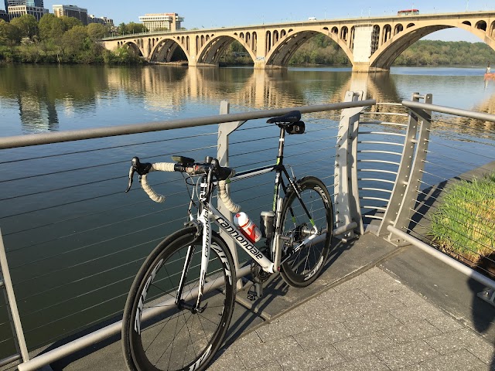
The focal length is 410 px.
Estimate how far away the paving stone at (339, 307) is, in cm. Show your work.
Edges: (317, 297), (368, 298)
Real size ~ 34.5 cm
Size in pixels = sqrt((368 - 317)**2 + (298 - 297)**2) = 51 px
Depth = focal length * real size / size in pixels = 410 * 34.5 / 51 = 277.4 cm
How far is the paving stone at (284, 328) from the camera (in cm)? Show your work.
Edges: (257, 335), (310, 318)
Real size ~ 34.7 cm
Size in pixels = sqrt((310 - 257)**2 + (335 - 318)**2) = 56 px
Depth = focal length * real size / size in pixels = 410 * 34.7 / 56 = 254.1 cm
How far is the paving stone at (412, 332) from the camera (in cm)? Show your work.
Edges: (385, 332), (437, 328)
Real size ~ 32.3 cm
Size in pixels = sqrt((437 - 385)**2 + (332 - 328)**2) = 52 px
Depth = focal length * real size / size in pixels = 410 * 32.3 / 52 = 254.7 cm
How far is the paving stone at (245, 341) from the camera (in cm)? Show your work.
Edges: (228, 350), (259, 335)
Real size ~ 20.4 cm
Size in pixels = sqrt((259 - 228)**2 + (350 - 335)**2) = 34 px
Depth = focal length * real size / size in pixels = 410 * 20.4 / 34 = 246.0 cm
